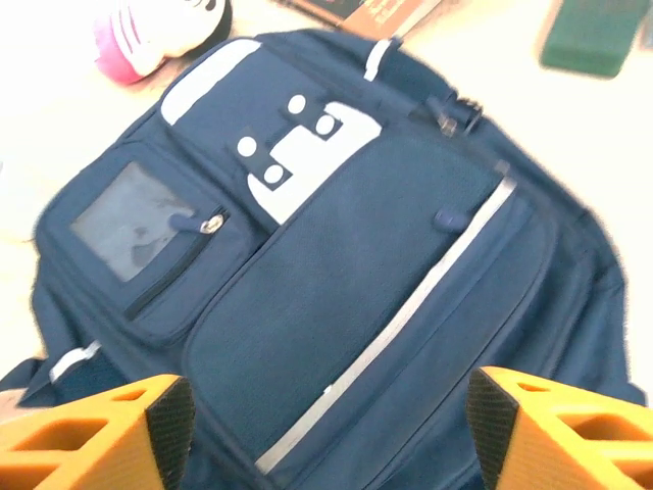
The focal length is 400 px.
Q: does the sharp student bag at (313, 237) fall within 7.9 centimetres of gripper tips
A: No.
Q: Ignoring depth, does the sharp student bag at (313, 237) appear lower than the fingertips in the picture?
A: No.
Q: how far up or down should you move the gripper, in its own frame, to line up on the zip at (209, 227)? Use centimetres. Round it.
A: The up/down move of the end effector in its own frame that lines it up with the zip at (209, 227) is 5 centimetres down.
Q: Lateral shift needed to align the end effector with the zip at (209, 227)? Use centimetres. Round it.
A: For the fingers to line up with the zip at (209, 227), the hand should shift 9 centimetres to the left.
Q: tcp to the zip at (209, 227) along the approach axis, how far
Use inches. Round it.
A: To be level with the zip at (209, 227), the gripper must still advance 8 inches.
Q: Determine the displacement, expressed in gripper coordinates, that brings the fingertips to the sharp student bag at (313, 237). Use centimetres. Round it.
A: Measured from the fingertips in gripper coordinates, the sharp student bag at (313, 237) lies 1 centimetre to the left, 5 centimetres down and 19 centimetres forward.
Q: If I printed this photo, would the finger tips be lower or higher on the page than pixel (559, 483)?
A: In the photo, the finger tips appear higher than pixel (559, 483).
